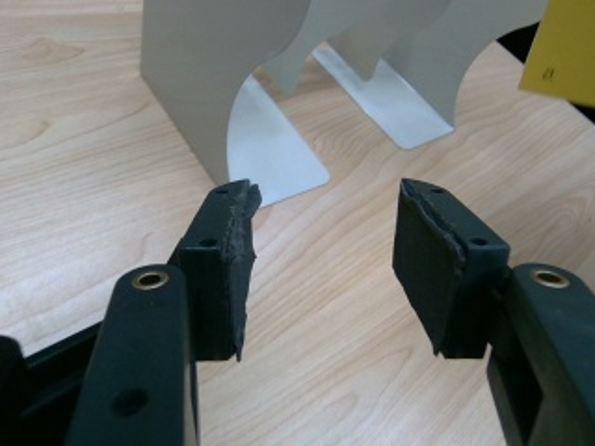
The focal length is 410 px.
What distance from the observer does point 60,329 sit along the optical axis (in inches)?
7.10

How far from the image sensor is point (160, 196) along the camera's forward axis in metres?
0.237

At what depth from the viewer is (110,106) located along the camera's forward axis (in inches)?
10.30

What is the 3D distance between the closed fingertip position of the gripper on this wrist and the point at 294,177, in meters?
0.177

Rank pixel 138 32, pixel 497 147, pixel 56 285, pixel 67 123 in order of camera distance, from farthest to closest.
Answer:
pixel 497 147 → pixel 138 32 → pixel 67 123 → pixel 56 285

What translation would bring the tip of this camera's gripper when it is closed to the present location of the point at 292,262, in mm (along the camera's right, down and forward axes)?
(-8, 29, 136)

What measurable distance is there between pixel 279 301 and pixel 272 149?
0.117 m

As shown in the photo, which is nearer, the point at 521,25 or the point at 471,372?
the point at 471,372

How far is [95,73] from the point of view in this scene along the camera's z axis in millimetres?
273

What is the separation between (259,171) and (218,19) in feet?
0.343

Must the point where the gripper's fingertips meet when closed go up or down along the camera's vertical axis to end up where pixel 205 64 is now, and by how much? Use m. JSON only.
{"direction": "up", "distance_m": 0.080}

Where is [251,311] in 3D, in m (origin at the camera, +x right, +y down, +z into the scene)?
(-0.024, 0.047, 0.217)

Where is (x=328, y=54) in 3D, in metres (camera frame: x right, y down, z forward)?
(0.030, -0.163, 0.391)

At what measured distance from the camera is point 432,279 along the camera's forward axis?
0.086m

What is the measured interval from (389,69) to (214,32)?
0.880ft

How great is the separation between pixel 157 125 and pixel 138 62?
6.4 cm

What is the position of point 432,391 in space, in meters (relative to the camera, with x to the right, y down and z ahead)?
(0.076, 0.095, 0.227)

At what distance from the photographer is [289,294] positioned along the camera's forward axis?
0.230m

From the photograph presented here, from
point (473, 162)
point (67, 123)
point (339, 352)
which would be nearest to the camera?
point (339, 352)

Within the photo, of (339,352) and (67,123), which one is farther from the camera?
(67,123)

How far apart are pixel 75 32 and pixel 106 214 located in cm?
16.0

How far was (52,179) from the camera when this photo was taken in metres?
0.219

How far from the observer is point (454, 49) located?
36.7 centimetres

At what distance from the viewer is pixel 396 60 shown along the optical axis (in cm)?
41.2

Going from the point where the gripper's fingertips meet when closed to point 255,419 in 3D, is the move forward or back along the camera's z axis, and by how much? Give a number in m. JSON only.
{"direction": "forward", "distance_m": 0.080}

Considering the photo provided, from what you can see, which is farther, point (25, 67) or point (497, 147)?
point (497, 147)

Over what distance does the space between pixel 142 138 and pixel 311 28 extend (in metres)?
0.130
